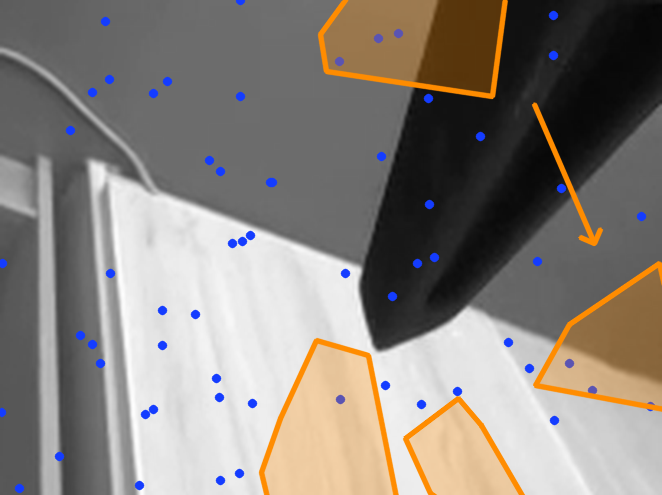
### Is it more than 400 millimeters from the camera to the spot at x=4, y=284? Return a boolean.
True

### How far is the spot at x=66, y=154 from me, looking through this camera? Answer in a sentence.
The distance between the lens and the spot at x=66, y=154 is 1092 millimeters.

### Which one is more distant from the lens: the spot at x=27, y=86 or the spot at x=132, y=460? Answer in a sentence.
Of the spot at x=27, y=86 and the spot at x=132, y=460, the camera is farther from the spot at x=27, y=86.

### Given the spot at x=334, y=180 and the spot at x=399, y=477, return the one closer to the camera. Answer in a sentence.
In the comparison between the spot at x=334, y=180 and the spot at x=399, y=477, the closer to the camera is the spot at x=399, y=477.

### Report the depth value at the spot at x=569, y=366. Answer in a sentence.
Measured from the camera, the spot at x=569, y=366 is 1177 millimeters away.

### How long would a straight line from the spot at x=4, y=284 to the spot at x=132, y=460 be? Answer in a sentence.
The spot at x=4, y=284 and the spot at x=132, y=460 sit about 327 millimeters from each other.

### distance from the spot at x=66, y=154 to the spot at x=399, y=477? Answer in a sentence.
The actual distance between the spot at x=66, y=154 and the spot at x=399, y=477 is close to 483 millimeters.

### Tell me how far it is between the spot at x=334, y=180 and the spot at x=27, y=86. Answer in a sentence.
The distance from the spot at x=334, y=180 to the spot at x=27, y=86 is 339 millimeters.

